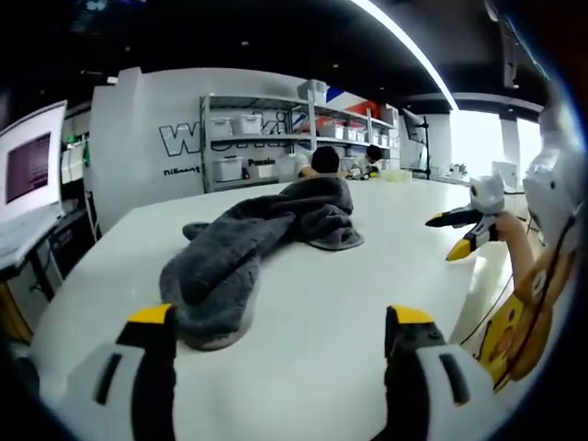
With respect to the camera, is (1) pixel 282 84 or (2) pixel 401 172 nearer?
(2) pixel 401 172

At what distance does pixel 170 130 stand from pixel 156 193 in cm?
83.5

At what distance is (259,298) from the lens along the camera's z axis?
0.226 metres

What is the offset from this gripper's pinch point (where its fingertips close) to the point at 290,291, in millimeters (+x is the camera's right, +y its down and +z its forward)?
(2, 39, 114)

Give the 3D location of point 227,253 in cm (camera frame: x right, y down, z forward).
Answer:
(-8.8, 4.3, 25.6)

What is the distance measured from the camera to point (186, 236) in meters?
0.344

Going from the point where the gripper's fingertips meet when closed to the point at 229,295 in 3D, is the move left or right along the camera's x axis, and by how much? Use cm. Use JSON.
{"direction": "left", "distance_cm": 6.8}

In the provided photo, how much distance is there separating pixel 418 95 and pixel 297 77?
349.0 cm

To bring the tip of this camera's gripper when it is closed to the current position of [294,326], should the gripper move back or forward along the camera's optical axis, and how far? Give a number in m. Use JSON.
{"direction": "forward", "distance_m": 0.055}

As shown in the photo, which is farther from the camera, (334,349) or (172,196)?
(172,196)

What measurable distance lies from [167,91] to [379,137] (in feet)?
15.252

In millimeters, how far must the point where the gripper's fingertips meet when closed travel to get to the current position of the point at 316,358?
75

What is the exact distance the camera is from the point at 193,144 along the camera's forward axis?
220.2 centimetres

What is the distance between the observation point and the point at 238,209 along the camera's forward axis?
1.285ft

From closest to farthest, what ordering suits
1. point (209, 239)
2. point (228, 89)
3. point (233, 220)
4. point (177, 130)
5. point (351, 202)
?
1. point (209, 239)
2. point (233, 220)
3. point (351, 202)
4. point (177, 130)
5. point (228, 89)

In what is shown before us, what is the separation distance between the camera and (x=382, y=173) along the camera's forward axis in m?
1.515

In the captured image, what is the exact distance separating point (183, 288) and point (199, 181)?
2.510 meters

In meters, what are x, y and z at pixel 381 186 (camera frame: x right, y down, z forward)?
(0.613, -0.236, 1.196)

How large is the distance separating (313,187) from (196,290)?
0.319 meters

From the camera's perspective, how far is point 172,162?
2082 millimetres

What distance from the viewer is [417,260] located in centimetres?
28.4

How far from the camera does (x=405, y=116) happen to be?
1.744 meters

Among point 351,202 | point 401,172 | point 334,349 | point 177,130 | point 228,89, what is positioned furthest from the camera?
point 228,89

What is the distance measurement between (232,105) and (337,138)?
1935 mm

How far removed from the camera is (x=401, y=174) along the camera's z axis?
141.6 centimetres

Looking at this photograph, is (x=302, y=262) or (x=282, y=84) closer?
(x=302, y=262)

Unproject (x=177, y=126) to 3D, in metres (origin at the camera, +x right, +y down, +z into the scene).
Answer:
(-1.488, -1.254, 2.005)
